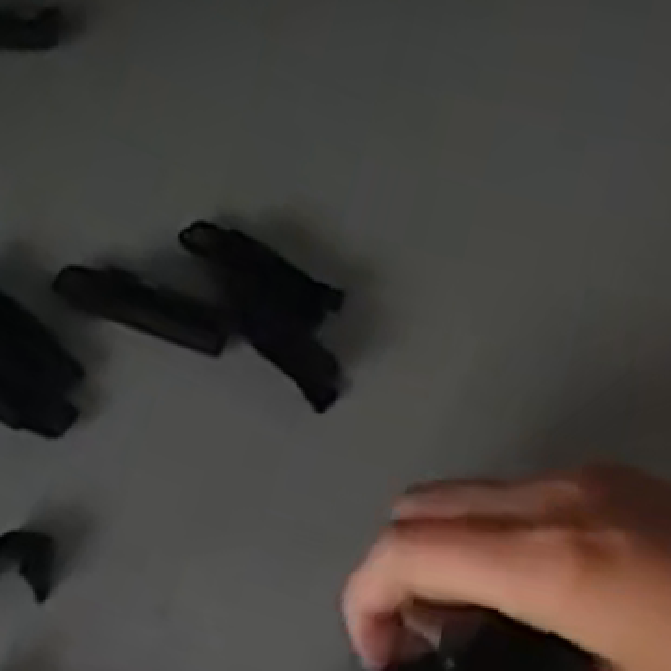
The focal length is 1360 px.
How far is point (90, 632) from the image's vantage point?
374 millimetres

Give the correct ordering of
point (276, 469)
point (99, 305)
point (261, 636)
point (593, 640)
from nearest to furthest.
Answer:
1. point (593, 640)
2. point (261, 636)
3. point (276, 469)
4. point (99, 305)

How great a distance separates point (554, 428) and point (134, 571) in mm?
135

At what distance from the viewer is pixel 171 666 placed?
1.211 ft

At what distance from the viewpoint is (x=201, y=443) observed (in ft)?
1.381

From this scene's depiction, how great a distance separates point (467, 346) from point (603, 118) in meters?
0.857

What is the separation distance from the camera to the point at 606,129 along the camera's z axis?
4.117 feet

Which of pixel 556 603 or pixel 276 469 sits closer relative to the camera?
pixel 556 603

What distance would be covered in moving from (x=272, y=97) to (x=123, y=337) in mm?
279

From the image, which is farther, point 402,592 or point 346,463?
point 346,463

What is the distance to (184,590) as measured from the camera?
38.5 cm

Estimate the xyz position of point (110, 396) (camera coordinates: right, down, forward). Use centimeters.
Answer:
(-7.0, 1.9, 43.1)

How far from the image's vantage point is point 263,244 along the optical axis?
1.551ft

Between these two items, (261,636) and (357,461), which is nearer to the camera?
(261,636)

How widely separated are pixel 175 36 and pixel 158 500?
0.940 ft

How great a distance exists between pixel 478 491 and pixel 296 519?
74mm

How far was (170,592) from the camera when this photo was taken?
0.385 m

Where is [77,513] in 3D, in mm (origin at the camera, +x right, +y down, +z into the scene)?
(-75, 52, 400)

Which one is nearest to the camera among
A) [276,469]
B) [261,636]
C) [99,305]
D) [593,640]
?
[593,640]

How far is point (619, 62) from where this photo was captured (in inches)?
47.12

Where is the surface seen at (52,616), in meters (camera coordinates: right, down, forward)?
(-0.077, 0.076, 0.378)

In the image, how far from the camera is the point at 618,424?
1.397ft
